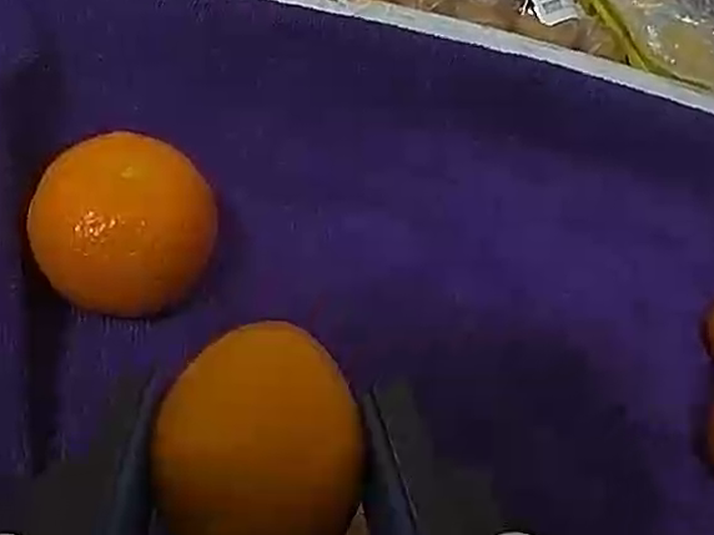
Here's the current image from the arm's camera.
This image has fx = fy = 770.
Question: Pushed sideways the short way to the frame's border, which border does the orange at pixel (x=119, y=221) hit, right or left?
Answer: Left.

Question: Pulling the purple towel at pixel (x=514, y=238) to centre it in the picture: is the trailing edge its right or left side?
Answer: Right.

Question: If this image were split down the middle into two tiles, which tile would lack the part of the purple towel at pixel (x=514, y=238), right or left?
Answer: Left.

